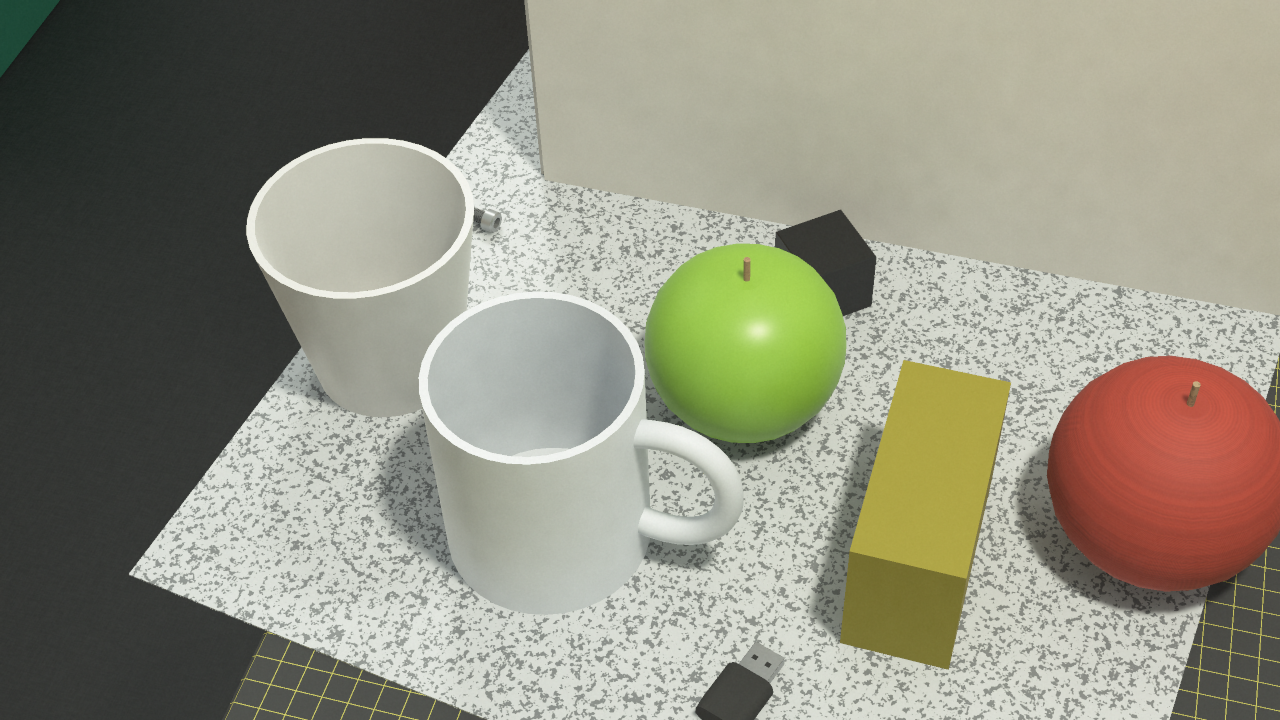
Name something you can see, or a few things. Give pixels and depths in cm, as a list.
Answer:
- plug [742, 686]: 60.6 cm
- cup [366, 244]: 71.0 cm

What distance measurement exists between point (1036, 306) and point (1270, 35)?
15.0 centimetres

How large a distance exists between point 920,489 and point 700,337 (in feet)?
0.320

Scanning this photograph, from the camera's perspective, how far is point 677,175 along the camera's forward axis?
29.85 inches

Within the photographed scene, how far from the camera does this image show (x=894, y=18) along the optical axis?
2.181 ft

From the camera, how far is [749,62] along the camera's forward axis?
0.700 metres

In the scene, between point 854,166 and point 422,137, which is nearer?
point 854,166

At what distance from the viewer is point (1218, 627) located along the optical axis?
0.627m

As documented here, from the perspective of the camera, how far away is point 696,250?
753 millimetres

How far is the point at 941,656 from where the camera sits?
2.011 feet

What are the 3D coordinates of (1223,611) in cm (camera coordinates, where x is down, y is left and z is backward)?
(8.9, -20.6, -63.1)

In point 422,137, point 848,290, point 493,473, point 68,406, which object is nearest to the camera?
point 493,473

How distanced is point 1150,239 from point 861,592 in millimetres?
211

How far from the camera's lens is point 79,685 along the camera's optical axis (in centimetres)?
149.4

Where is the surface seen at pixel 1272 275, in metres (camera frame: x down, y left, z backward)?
(-0.033, -0.249, -0.705)

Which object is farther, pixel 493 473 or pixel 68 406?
pixel 68 406

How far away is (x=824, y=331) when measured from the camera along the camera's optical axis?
64.6 cm

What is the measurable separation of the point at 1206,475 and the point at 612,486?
0.194m
